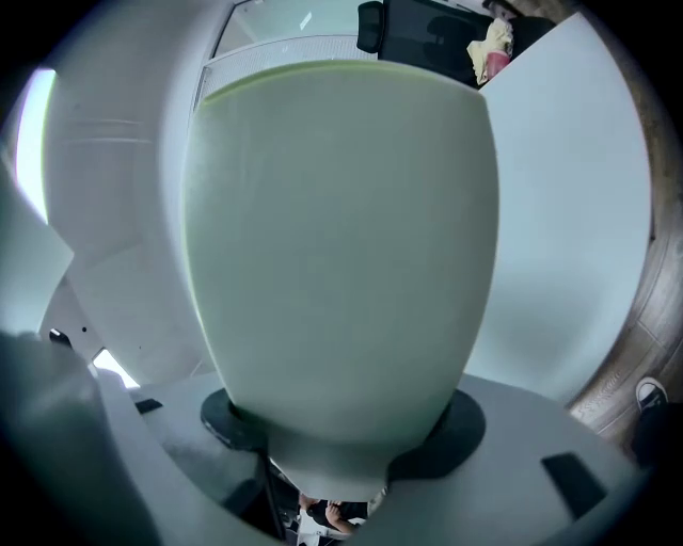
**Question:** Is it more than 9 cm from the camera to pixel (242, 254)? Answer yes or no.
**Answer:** No

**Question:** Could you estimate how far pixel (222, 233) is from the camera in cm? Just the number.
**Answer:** 4.0

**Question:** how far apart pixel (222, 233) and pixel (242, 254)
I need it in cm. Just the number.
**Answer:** 0.9

